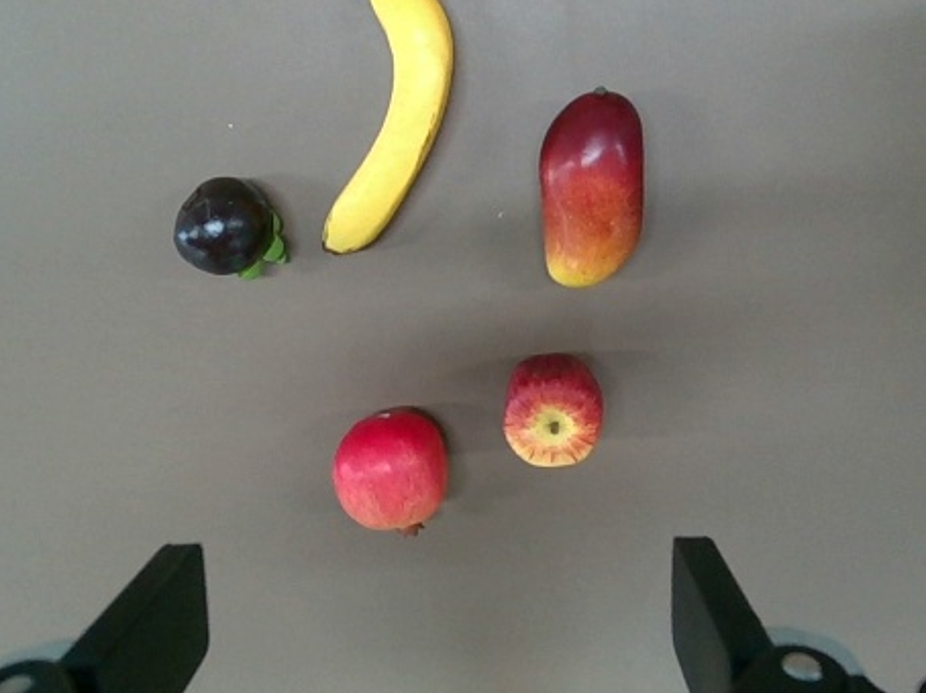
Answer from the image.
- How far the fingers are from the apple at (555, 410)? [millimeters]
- 333mm
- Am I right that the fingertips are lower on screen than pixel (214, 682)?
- No
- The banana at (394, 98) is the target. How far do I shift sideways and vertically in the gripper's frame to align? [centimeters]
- Left by 5.0cm; up by 13.1cm
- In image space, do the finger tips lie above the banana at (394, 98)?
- No
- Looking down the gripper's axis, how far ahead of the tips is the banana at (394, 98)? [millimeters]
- 325mm
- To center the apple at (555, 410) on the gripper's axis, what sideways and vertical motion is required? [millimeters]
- Right by 48mm; down by 60mm
